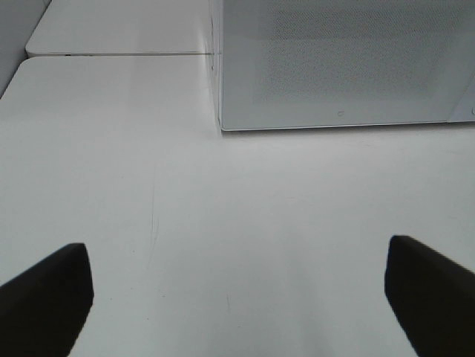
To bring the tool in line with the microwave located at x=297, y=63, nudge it right.
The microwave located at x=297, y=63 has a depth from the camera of 480 mm.
